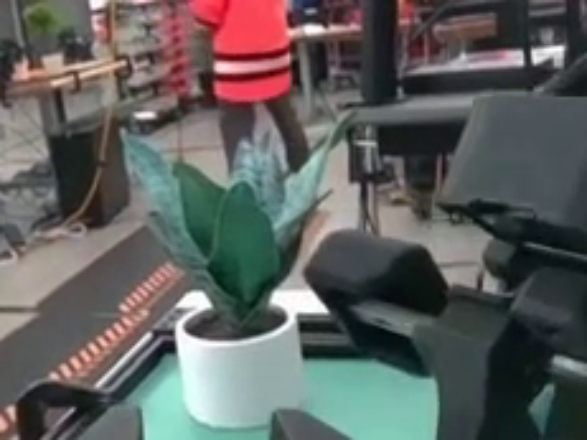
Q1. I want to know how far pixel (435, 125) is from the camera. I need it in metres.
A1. 1.081 m

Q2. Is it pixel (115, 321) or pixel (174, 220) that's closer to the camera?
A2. pixel (174, 220)

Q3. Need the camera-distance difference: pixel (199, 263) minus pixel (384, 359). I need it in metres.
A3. 0.279 m

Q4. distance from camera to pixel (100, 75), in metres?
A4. 4.575 m

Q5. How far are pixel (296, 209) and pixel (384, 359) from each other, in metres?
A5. 0.283 m

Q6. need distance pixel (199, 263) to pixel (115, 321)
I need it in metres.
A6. 2.482 m

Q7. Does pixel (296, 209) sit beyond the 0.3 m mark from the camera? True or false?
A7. true

